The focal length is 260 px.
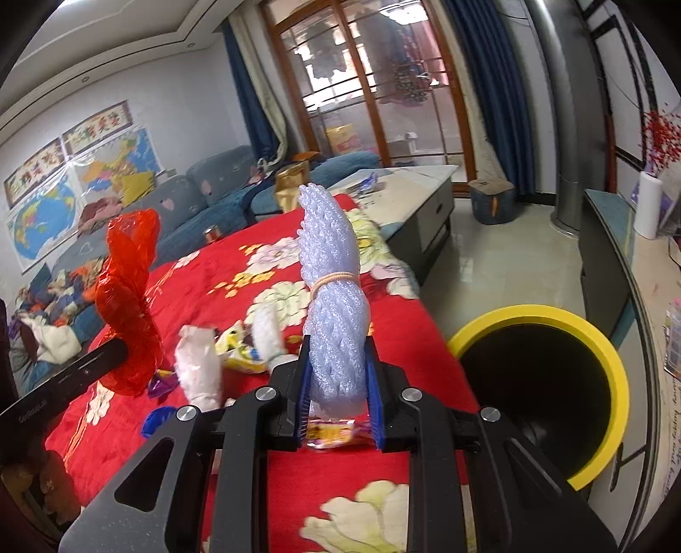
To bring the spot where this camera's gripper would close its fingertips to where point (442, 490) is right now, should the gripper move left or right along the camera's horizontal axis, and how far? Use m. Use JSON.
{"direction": "right", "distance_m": 0.022}

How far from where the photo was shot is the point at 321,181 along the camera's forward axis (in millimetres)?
1718

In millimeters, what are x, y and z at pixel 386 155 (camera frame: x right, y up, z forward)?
(454, 1163, 2227)

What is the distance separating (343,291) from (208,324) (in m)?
0.34

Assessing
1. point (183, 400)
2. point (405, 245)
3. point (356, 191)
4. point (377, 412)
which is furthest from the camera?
point (356, 191)

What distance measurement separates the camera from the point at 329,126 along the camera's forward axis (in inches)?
93.86

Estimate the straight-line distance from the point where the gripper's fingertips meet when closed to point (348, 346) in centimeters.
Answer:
2.9

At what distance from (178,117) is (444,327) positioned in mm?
3406

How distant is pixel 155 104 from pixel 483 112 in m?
3.31

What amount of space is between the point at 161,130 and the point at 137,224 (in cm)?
319.1

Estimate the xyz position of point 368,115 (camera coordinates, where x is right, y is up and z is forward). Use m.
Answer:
(0.278, 1.499, 2.030)

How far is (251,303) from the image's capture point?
15.80 inches

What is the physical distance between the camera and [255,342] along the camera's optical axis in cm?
26.1

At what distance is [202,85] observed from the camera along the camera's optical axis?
2334 mm

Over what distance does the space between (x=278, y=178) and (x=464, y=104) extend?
161.2 cm

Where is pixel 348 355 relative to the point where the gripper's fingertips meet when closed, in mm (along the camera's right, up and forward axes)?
(3, 7, -29)

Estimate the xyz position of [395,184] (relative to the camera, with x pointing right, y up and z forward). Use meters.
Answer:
(0.284, 0.476, 1.220)

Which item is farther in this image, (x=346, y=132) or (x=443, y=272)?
(x=346, y=132)

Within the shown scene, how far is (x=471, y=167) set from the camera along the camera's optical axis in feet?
5.90

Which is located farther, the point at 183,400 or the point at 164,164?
the point at 164,164

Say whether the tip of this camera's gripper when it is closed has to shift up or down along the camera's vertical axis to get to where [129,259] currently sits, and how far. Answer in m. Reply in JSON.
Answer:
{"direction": "up", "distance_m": 0.052}

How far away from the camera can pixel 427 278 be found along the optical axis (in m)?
1.25

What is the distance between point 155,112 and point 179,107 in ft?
1.07

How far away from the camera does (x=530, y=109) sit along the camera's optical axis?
1.12 m

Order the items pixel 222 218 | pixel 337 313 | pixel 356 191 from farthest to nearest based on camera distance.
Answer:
pixel 222 218
pixel 356 191
pixel 337 313

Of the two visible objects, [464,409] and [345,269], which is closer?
[345,269]

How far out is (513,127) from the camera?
1197 millimetres
